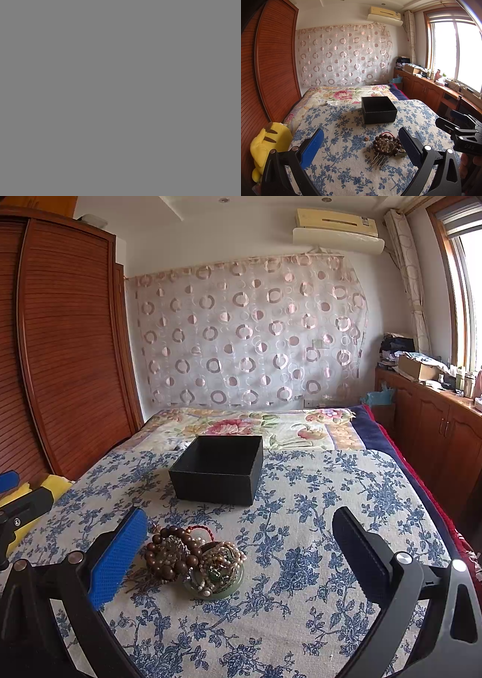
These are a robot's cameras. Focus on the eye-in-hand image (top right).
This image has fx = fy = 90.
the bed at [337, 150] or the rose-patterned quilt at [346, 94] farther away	The rose-patterned quilt
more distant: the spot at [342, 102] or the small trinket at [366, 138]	The spot at [342, 102]
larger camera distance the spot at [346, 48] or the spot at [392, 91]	The spot at [346, 48]
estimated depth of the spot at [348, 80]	2.18 m
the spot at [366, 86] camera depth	1.51 m
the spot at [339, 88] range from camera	1.45 m
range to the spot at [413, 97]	1.63 m
